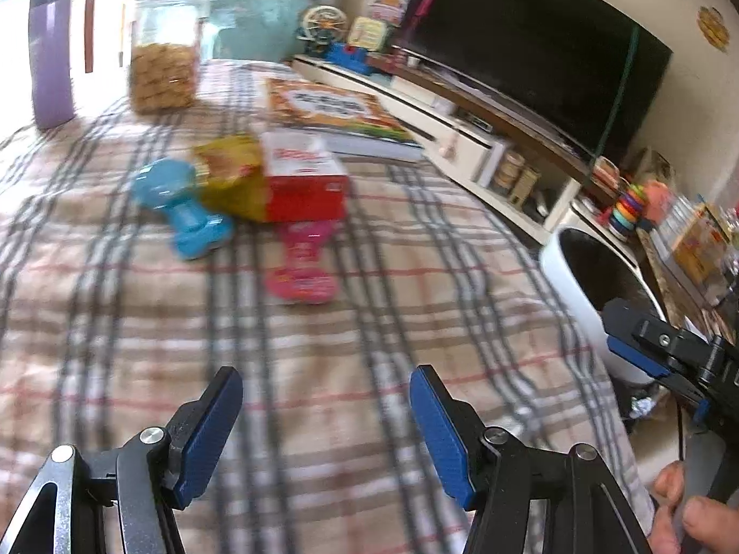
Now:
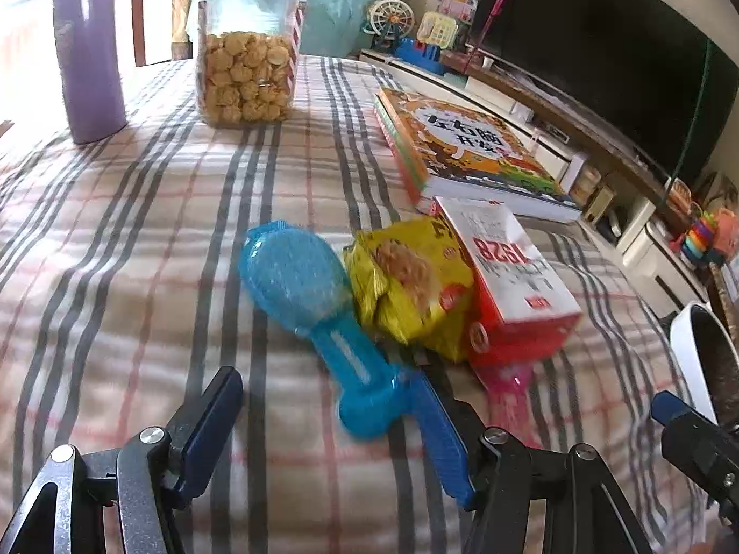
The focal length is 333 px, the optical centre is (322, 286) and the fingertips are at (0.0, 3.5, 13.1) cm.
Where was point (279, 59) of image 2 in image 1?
[183, 62]
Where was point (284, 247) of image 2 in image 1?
[159, 167]
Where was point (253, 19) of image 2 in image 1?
[169, 33]
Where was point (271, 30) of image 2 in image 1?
[182, 41]
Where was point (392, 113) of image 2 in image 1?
[265, 94]
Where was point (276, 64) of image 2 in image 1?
[180, 65]
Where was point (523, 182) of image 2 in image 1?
[365, 130]
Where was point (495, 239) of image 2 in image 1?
[297, 149]
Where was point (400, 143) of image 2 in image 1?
[265, 113]
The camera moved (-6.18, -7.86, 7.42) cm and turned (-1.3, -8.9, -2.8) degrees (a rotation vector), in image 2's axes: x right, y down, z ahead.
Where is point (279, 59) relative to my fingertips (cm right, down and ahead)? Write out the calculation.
Same point in image 1: (183, 62)
Lens distortion: too large to triangulate
Depth by eye ≈ 22.9 cm
Right of the camera ≈ -3.6 cm
Down from the camera ≈ -18.9 cm
Offset = (right, down, depth) - fingertips = (-3.6, -18.9, 22.9) - (0.0, 3.5, 13.1) = (-3.6, -22.4, 9.8) cm
Is that point where the fingertips would close? no
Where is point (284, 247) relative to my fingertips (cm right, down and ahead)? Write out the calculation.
Same point in image 1: (159, 167)
Lens distortion: too large to triangulate
Depth by eye ≈ 15.0 cm
Right of the camera = (x - centre x) * depth / focal length = (284 - 322) * 15.0 / 333 = -1.7 cm
Down from the camera = (y - centre y) * depth / focal length = (247 - 286) * 15.0 / 333 = -1.8 cm
Offset = (right, down, depth) - fingertips = (-1.7, -1.8, 15.0) - (0.0, 3.5, 13.1) = (-1.7, -5.3, 1.9) cm
Is that point where the fingertips would close? no
